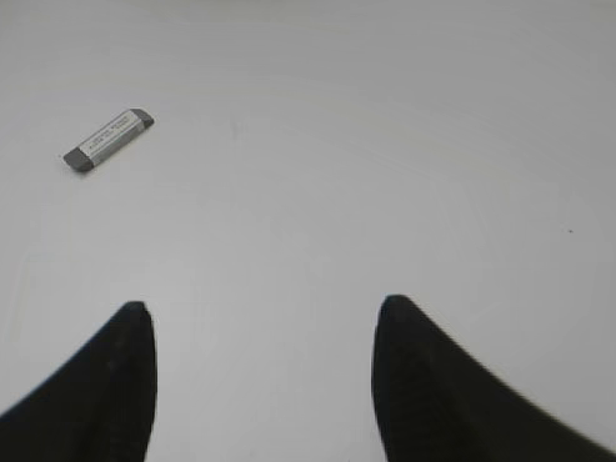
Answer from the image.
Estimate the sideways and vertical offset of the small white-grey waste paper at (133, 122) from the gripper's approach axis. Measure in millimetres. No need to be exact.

left 85 millimetres, down 39 millimetres

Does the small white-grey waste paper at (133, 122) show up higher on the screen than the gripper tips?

yes

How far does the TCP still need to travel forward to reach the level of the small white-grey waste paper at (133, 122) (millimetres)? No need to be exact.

308 millimetres

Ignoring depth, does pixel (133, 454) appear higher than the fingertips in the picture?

no

